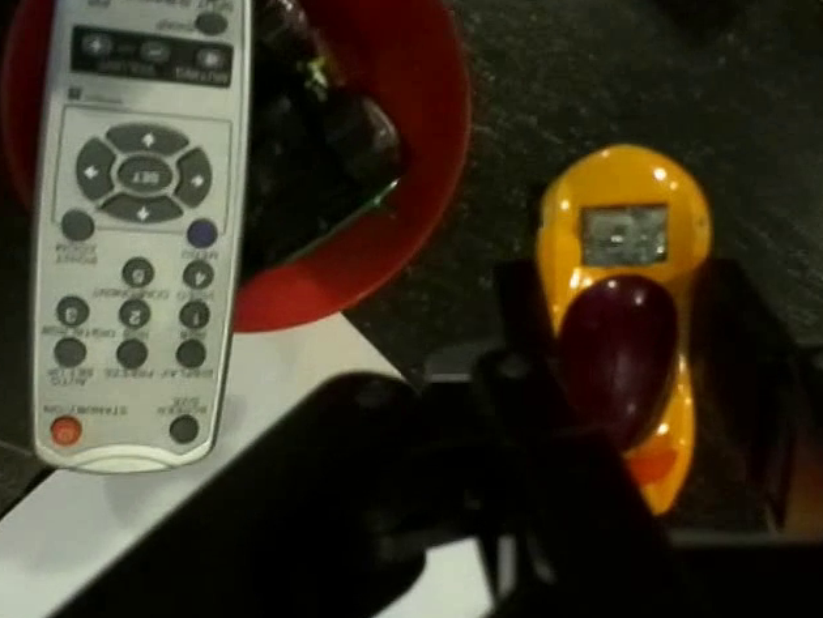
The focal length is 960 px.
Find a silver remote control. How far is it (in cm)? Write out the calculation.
Pixel: (149, 54)
Edge pixels: (44, 112), (246, 126)
Apparent span = √((246 − 44)² + (126 − 112)²) = 202 px
Real span ≈ 4.4 cm
Depth = focal length × real span ÷ apparent span = 960 × 4.4 ÷ 202 = 20.9 cm
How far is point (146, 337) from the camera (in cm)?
23.4
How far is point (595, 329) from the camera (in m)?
0.176
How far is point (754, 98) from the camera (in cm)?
35.4
